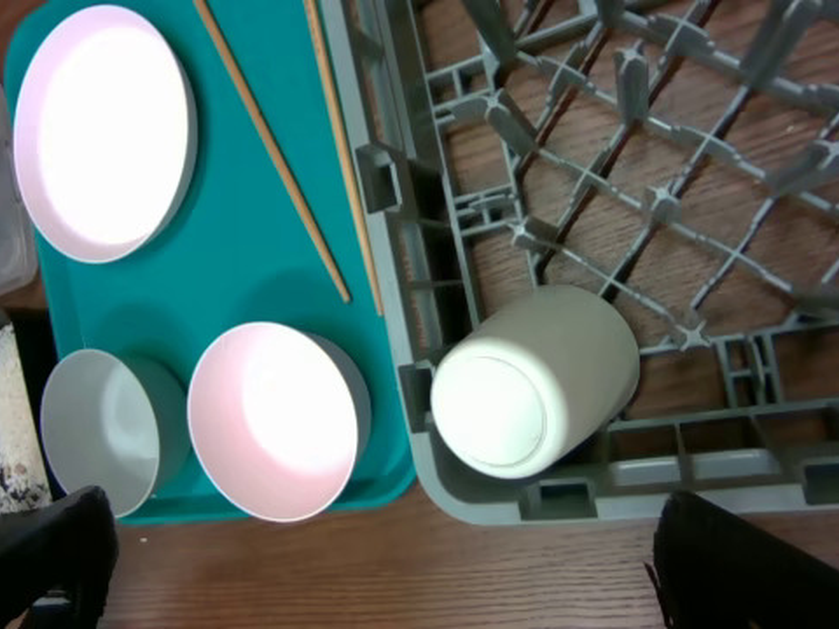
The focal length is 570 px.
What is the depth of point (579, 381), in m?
0.211
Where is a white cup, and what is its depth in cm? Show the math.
Position in the image: (537, 376)
Edges: (487, 319), (580, 442)
Size in pixels = sqrt((580 - 487)^2 + (442 - 319)^2) = 154 px
True size: about 5.8 cm
Distance = focal length * true size / size in pixels = 570 * 5.8 / 154 = 21.5 cm
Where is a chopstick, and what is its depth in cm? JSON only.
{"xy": [312, 228], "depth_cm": 36.4}
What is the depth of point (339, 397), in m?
0.360
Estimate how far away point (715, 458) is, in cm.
22.3
